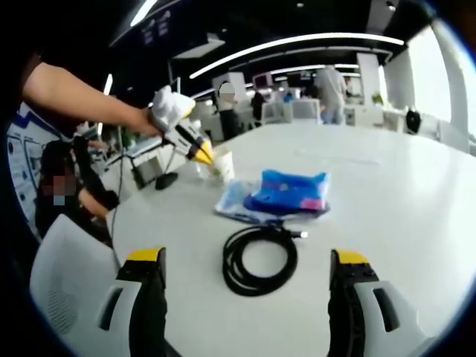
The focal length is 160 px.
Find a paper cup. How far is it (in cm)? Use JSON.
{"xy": [222, 169], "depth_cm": 39.4}
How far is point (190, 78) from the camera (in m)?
4.537
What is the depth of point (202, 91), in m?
4.856
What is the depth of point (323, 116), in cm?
214.0
